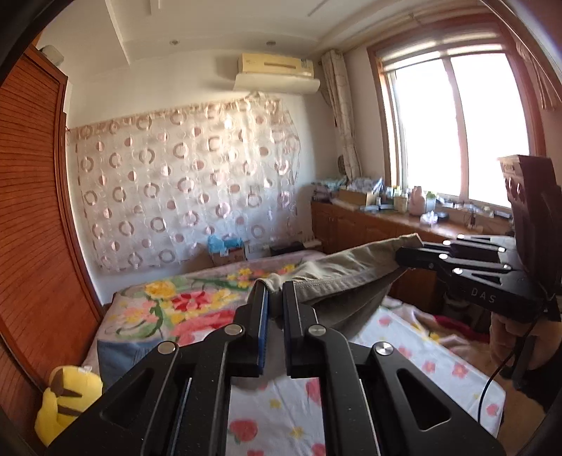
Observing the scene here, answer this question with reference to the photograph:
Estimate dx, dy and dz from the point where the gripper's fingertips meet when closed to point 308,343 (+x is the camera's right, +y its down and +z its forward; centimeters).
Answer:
(1.2, 0.4, -5.9)

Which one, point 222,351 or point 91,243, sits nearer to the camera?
point 222,351

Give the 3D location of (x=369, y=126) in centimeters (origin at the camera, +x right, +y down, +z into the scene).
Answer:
(88.3, -103.4, 171.5)

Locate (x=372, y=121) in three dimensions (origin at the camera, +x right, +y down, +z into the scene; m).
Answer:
(0.901, -1.070, 1.671)

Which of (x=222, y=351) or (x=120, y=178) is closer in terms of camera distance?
(x=222, y=351)

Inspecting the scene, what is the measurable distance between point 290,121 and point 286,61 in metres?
0.656

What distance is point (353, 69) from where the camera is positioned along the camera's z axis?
161.0 centimetres

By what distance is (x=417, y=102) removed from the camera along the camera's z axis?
127.9 cm

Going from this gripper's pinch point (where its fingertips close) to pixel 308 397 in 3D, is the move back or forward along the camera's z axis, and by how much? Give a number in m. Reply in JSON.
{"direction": "forward", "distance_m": 0.157}

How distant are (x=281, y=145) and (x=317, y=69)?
1.034 m

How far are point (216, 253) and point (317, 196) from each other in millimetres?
1126

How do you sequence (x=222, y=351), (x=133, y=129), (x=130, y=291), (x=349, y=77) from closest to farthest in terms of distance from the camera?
(x=222, y=351) < (x=130, y=291) < (x=133, y=129) < (x=349, y=77)

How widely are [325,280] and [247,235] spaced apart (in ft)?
6.312

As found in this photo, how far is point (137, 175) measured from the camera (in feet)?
4.951

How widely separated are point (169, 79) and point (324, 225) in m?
2.049

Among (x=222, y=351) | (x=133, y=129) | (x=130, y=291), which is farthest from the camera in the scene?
(x=133, y=129)

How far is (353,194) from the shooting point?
1.764 meters

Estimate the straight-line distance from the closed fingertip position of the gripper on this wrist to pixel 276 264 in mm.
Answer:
1290

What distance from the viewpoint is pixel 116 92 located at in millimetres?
1216

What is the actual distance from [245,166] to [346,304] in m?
1.887

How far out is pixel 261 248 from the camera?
206.6 centimetres

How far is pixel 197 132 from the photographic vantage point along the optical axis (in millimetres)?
1629

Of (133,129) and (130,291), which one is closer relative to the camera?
(130,291)

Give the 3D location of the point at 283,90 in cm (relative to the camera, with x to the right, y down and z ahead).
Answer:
(8.2, -140.7, 176.2)

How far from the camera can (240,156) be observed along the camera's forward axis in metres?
1.837

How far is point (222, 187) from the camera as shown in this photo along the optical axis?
1856 millimetres

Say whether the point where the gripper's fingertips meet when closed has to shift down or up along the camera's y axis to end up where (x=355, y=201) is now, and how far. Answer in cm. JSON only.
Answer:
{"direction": "up", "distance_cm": 33.2}
